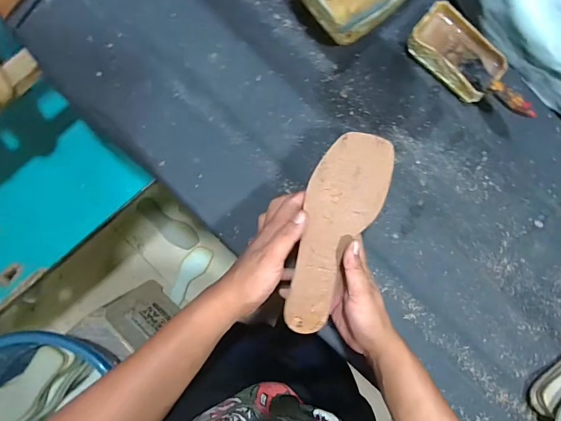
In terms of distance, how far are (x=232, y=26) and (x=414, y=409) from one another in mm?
552

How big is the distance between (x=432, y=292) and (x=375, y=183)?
207mm

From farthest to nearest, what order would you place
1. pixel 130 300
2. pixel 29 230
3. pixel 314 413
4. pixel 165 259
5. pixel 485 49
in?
1. pixel 165 259
2. pixel 130 300
3. pixel 29 230
4. pixel 485 49
5. pixel 314 413

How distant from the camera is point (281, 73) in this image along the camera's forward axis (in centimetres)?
58.0

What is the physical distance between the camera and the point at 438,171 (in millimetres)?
572

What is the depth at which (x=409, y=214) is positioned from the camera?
544mm

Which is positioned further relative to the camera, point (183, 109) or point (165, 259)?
point (165, 259)

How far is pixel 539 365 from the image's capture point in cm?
51.1

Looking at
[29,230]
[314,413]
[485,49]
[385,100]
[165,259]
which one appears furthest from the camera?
[165,259]

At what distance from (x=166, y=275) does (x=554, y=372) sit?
1.269 meters

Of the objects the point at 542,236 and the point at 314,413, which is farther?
the point at 542,236

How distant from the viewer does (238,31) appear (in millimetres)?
589

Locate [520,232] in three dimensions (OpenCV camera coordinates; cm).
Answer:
(36.4, 3.4, 54.5)

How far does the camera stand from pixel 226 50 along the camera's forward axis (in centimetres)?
57.9

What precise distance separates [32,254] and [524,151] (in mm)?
931

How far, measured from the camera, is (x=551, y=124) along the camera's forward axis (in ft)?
1.756

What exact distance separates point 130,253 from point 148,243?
2.73 inches

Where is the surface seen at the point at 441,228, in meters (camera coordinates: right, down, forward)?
(0.239, 0.027, 0.548)

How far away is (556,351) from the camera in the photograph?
1.695ft

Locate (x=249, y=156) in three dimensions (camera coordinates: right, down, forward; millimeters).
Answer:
(-39, -72, 568)

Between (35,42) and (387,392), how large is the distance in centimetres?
64.0

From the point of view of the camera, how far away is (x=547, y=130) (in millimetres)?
534
